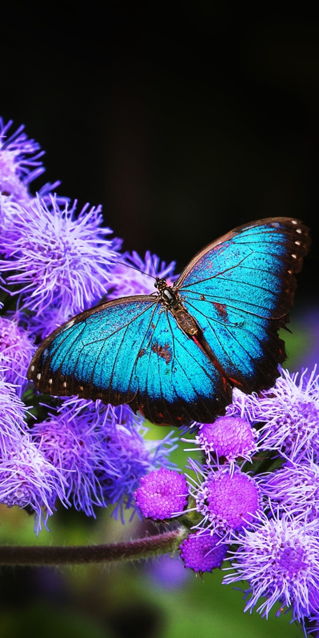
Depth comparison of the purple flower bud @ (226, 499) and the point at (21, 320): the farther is the point at (21, 320).
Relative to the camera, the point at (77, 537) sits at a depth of 45.7 centimetres.
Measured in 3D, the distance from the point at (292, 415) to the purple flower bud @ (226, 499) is 4.4 centimetres.
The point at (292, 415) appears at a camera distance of 36.7 centimetres.
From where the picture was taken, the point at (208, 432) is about 36.0 centimetres away.
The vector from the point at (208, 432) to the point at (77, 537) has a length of 12.6 centimetres.
